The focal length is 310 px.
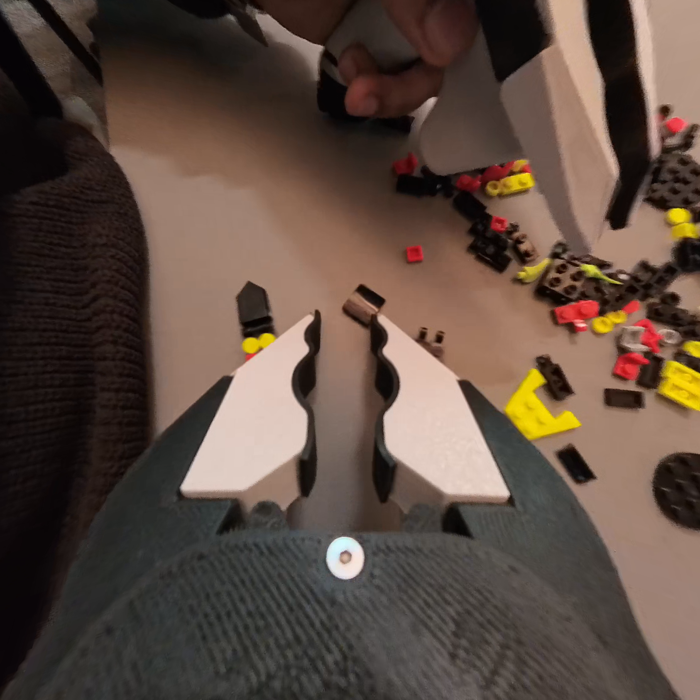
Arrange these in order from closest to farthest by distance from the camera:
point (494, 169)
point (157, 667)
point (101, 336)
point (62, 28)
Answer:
1. point (157, 667)
2. point (101, 336)
3. point (494, 169)
4. point (62, 28)

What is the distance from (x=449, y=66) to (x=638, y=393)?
0.526ft

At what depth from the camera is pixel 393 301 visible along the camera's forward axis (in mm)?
162

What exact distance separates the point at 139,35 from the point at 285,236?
171 millimetres

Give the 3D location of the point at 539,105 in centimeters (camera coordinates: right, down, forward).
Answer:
(5.3, -6.9, 8.6)

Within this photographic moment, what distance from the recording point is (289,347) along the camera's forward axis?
0.347 feet

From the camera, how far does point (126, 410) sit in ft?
0.468

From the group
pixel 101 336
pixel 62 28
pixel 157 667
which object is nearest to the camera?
pixel 157 667

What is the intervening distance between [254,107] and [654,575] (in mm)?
311

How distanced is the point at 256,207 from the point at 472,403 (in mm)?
155

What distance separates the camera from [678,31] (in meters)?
0.179

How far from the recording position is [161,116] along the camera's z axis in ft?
0.599

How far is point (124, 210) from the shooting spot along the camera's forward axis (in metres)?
0.161

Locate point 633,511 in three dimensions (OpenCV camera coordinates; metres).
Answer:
(0.127, 0.071, 0.143)

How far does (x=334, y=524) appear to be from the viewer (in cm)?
14.7

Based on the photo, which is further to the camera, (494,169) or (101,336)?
(494,169)

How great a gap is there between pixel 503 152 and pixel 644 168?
0.159 ft

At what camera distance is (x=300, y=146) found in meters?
0.177

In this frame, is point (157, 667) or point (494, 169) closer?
point (157, 667)

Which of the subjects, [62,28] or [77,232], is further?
[62,28]

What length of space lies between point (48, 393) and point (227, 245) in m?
0.103

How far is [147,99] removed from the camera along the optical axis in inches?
7.26

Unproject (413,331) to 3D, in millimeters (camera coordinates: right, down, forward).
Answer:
(32, -11, 159)
